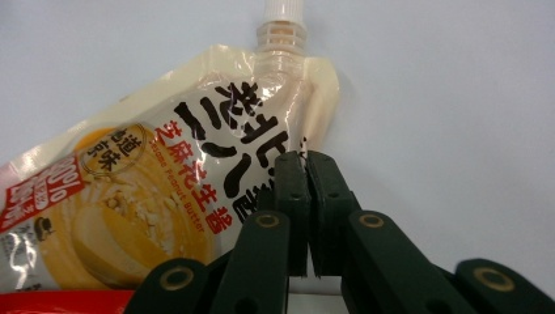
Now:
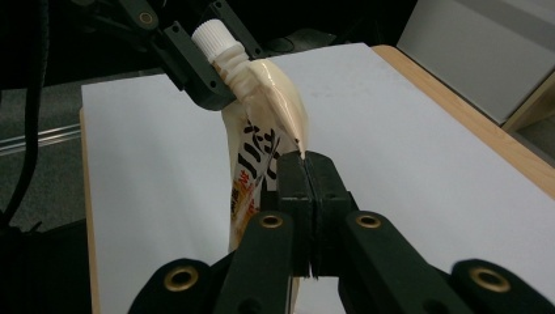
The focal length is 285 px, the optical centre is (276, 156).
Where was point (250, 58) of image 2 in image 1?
moved
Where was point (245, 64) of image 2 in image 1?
moved
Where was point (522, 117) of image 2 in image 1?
out of view
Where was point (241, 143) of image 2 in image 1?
moved
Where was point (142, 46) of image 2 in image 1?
moved
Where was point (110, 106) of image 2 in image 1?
out of view
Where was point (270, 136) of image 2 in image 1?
moved
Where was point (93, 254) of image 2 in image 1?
out of view
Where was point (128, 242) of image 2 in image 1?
out of view
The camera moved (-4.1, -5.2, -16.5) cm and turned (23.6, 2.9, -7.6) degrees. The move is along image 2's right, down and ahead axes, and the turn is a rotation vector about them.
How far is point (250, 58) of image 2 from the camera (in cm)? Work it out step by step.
Same point in image 1: it moved, so can't triangulate
Depth ≈ 13.9 cm
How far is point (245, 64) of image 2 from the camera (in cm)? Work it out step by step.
Same point in image 1: it moved, so can't triangulate
Depth ≈ 12.7 cm
